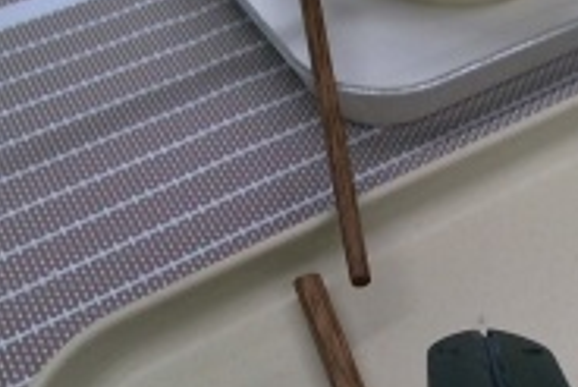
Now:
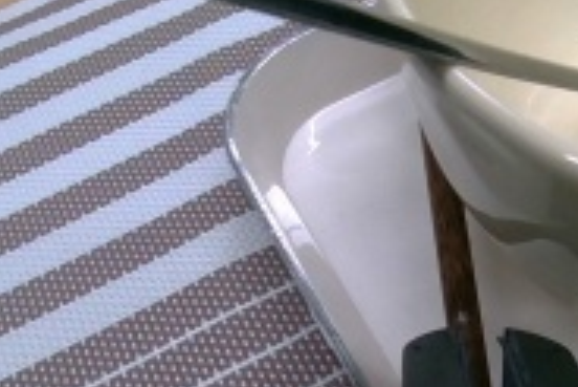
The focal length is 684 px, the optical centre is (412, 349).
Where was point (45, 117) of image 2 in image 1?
out of view
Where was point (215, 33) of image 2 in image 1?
out of view
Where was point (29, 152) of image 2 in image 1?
out of view
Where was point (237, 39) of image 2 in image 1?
out of view
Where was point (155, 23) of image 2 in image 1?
out of view
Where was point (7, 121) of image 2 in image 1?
out of view
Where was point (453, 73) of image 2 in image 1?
out of view
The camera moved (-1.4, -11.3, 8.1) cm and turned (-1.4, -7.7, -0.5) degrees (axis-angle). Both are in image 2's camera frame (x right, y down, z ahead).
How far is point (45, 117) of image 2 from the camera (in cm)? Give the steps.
In image 1: out of view, so can't triangulate
Estimated depth ~ 18.3 cm
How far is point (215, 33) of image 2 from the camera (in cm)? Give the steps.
In image 1: out of view, so can't triangulate
Estimated depth ~ 19.2 cm
